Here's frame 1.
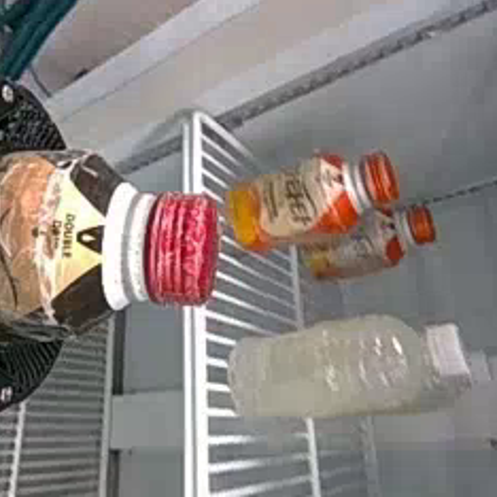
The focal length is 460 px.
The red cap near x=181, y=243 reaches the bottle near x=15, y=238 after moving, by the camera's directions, 49 mm left, 1 mm up and 8 mm back.
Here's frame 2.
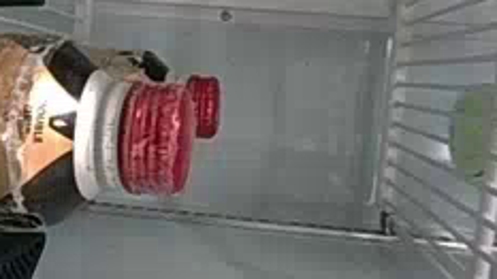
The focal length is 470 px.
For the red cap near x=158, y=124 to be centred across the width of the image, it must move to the right.
